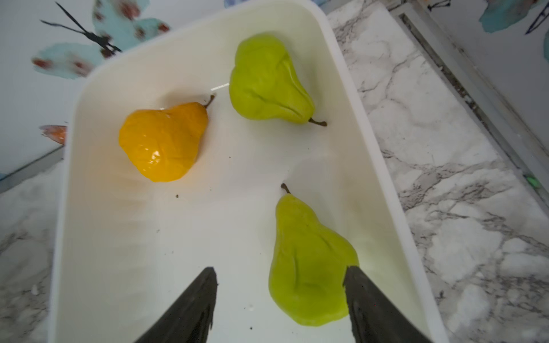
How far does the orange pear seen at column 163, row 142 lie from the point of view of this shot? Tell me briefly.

17.2 centimetres from the camera.

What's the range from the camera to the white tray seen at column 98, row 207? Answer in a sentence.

It's roughly 17.8 centimetres from the lens.

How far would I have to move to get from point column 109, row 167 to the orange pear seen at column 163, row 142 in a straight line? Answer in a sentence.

I'd say 7.1 centimetres.

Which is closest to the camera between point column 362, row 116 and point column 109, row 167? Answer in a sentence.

Point column 362, row 116 sits closer.

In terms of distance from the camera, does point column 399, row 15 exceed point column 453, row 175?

Yes.

